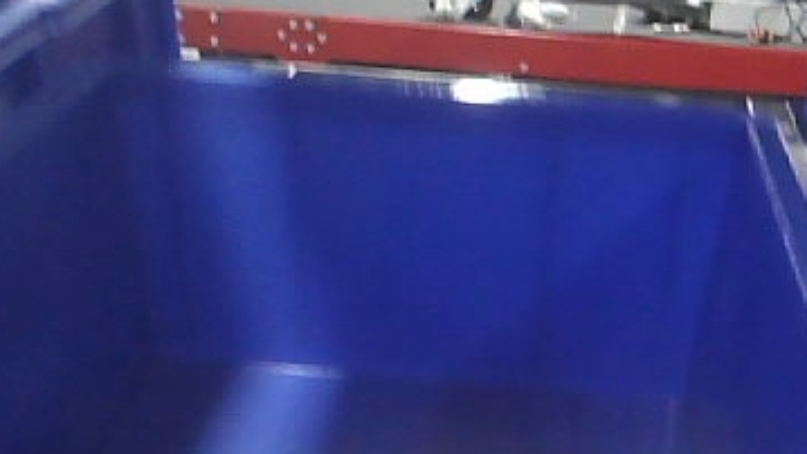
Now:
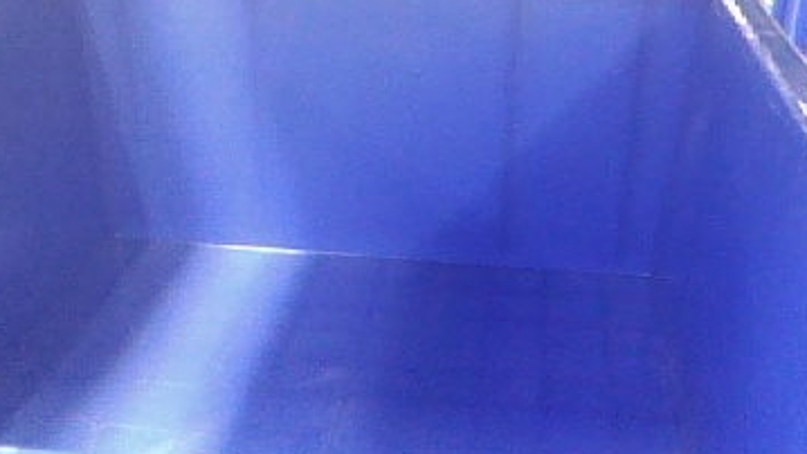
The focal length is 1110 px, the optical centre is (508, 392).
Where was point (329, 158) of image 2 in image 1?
[366, 288]
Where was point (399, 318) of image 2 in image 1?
out of view
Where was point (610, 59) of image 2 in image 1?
[643, 201]
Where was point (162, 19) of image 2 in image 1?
[206, 160]
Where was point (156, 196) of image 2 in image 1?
[198, 321]
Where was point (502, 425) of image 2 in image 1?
out of view
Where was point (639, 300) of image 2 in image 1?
[669, 431]
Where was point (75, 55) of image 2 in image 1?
[121, 196]
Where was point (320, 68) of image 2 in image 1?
[358, 206]
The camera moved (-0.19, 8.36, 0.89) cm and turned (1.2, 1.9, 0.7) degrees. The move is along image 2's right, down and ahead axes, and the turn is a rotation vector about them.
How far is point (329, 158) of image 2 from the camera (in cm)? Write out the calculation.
Same point in image 1: (366, 288)
Lens distortion: small
Without the rotation = (366, 288) rotated by (-1.2, -1.9, -0.7) degrees = (328, 313)
Shift in y = 313 - 158 = 155 px
Pixels from centre = 313 - 392 = -79 px
Depth = (focal length * move down - pixels from centre * move ahead) / shift = (1110 * 8.36 - (-79) * 0.89) / 155 = (9279.6 - (-70.31)) / 155 = 9349.91 / 155 = 60.3 cm
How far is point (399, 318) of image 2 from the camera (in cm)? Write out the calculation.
Same point in image 1: out of view, so can't triangulate
Estimated depth ~ 57.0 cm
